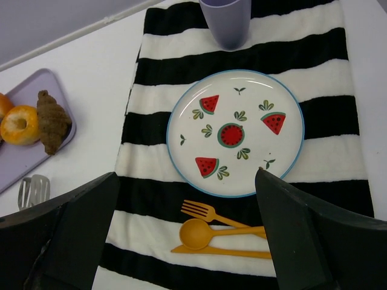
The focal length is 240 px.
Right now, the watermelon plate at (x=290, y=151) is 22.7cm from the gripper tips.
